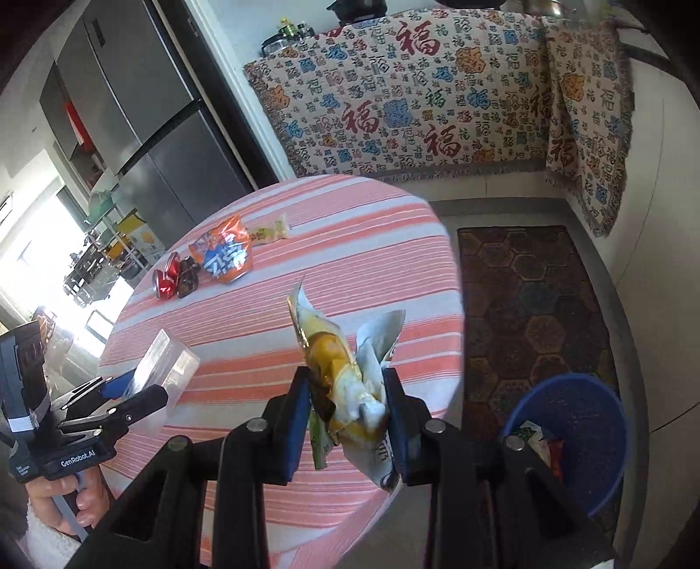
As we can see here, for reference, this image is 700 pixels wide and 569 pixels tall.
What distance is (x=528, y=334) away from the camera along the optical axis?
0.62 meters

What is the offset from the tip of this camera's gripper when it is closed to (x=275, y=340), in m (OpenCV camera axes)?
(-0.075, 0.004, 0.147)

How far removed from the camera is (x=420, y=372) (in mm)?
208

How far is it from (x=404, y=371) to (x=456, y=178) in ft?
2.84

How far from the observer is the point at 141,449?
229 mm

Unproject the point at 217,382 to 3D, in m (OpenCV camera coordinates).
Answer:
(-0.141, 0.088, 0.264)

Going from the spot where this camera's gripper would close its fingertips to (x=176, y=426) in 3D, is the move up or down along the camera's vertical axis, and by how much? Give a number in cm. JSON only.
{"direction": "down", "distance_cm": 10.6}

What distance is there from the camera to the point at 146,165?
0.90 metres

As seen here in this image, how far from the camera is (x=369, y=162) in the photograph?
858mm

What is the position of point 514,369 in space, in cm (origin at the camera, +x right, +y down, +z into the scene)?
(42.5, 17.2, 57.6)

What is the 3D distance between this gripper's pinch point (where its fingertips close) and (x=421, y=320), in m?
0.13

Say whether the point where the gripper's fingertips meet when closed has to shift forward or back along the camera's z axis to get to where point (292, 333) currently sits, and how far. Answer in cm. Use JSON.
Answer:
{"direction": "forward", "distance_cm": 14.5}

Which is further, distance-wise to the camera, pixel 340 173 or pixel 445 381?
pixel 340 173

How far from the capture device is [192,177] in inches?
37.99

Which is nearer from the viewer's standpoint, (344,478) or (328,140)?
(344,478)

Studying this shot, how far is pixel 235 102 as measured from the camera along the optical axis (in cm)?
67.0

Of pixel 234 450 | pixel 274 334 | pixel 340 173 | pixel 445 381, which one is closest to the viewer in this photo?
pixel 234 450

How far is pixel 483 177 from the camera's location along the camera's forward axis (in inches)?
31.52

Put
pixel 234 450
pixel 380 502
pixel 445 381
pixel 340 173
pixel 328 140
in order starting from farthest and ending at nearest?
1. pixel 340 173
2. pixel 328 140
3. pixel 445 381
4. pixel 380 502
5. pixel 234 450

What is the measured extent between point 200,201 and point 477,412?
133.7 cm

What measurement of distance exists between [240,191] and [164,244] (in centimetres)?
79.4

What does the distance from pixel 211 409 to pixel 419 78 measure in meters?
0.91

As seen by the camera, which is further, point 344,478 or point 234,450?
point 344,478

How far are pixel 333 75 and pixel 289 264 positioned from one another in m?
0.69

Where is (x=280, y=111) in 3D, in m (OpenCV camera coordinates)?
(-0.226, -0.650, 0.743)

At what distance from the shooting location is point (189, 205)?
3.605 ft

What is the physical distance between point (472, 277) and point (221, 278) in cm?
73.6
